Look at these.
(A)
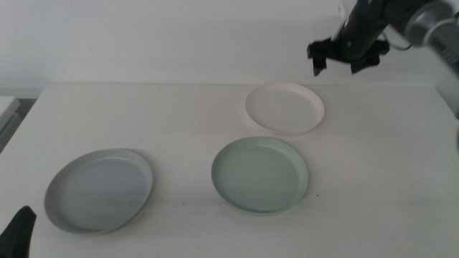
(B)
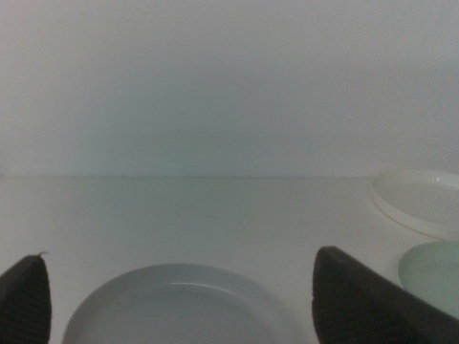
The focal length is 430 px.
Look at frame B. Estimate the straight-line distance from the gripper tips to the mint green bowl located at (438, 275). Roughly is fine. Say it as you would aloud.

Forty-two centimetres.

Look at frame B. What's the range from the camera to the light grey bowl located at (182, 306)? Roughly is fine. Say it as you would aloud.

Thirty-nine centimetres.

